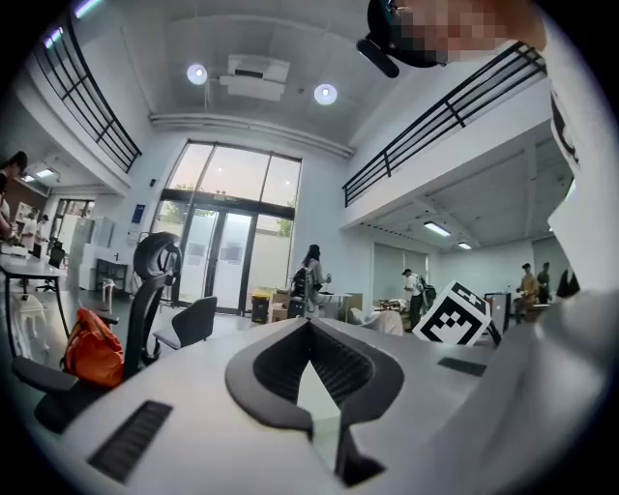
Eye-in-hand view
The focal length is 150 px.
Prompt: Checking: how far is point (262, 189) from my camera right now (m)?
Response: Roughly 3.561 m.

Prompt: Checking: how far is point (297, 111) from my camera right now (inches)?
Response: Estimated at 129.2 in.

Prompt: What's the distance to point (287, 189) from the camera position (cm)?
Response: Point (287, 189) sits about 380.6 cm away.

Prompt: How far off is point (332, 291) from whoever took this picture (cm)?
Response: Looks like 347.1 cm.

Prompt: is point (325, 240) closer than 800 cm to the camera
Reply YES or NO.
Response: YES

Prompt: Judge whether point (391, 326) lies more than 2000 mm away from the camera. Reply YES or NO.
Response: NO

